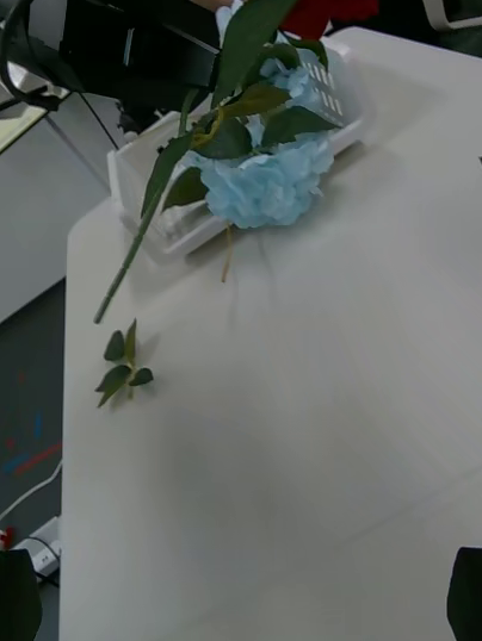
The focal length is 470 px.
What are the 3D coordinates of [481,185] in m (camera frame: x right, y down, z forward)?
(0.252, -0.142, 0.495)

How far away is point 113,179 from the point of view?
721mm

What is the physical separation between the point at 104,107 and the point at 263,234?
191.8 cm

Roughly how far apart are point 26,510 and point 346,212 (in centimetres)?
165.9

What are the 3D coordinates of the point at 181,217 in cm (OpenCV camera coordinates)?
(-9.7, -17.0, 77.5)

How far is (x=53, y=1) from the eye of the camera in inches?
9.90

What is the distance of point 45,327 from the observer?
8.247ft

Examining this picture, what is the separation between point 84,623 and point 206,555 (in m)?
0.134

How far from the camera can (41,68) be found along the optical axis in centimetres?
30.5

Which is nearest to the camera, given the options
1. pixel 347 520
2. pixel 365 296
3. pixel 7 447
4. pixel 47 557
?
pixel 347 520

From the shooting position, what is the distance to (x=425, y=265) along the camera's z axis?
1.534ft

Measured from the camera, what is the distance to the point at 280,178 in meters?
0.565

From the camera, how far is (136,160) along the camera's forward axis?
82.3cm

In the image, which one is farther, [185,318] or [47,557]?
[47,557]

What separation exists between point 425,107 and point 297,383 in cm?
43.9

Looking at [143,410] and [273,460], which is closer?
[273,460]

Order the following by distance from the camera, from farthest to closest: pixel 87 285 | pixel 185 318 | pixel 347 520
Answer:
pixel 87 285 > pixel 185 318 > pixel 347 520

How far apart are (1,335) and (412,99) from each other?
266.3 cm

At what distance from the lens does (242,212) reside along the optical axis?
1.939 feet

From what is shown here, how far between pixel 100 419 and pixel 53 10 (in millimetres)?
438

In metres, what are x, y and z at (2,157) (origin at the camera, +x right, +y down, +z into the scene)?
(-1.131, -0.774, 2.211)

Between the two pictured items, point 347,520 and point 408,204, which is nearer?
point 347,520

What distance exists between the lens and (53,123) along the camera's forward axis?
2159mm
